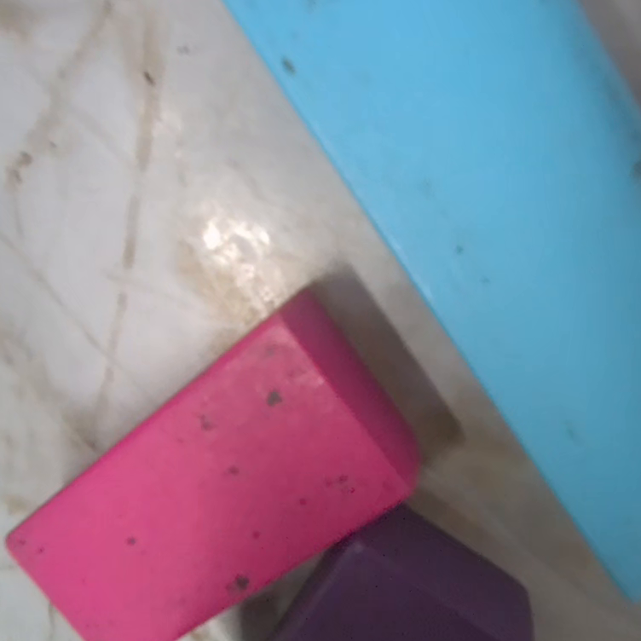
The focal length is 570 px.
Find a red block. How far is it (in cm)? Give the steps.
Position in the image: (274, 455)
Opposite edges: (154, 414), (280, 576)
Span in the image = √((280 − 154)² + (576 − 414)²) = 205 px
Physical span ≈ 2.7 cm
Depth = focal length × physical span / span in the image = 570 × 2.7 / 205 = 7.5 cm
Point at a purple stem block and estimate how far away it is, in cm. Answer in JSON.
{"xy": [405, 632], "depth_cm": 8.1}
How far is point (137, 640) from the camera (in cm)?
8.9
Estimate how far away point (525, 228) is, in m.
0.06
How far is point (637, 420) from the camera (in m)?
0.07
